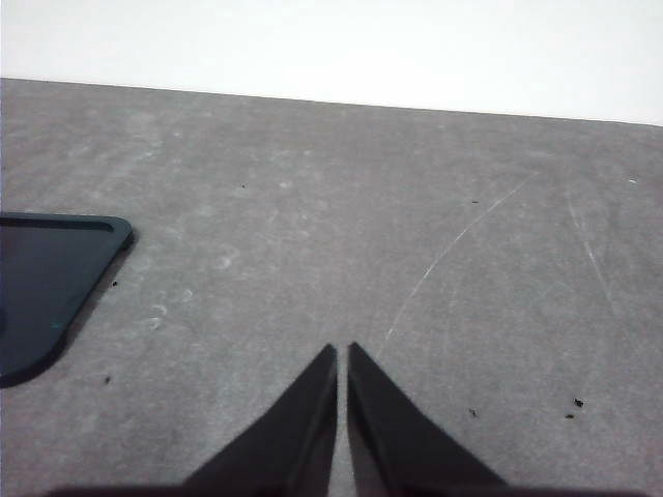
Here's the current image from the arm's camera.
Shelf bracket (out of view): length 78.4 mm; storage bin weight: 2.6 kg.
The spot at (277, 118) or the black tray located at (47, 285), which one's closer?
the black tray located at (47, 285)
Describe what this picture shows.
A mottled grey surface with scratches and small dark specks stretches toward a bright white background, with part of a dark tray on the left and dark gripper fingers at the bottom.
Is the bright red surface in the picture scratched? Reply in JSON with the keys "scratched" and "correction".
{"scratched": true, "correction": "The surface is grey, not bright red."}
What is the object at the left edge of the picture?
It looks like a dark, shallow tray with rounded corners, partly cut off by the edge of the picture.
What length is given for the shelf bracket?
The shelf bracket's length is given as 78.4 mm.
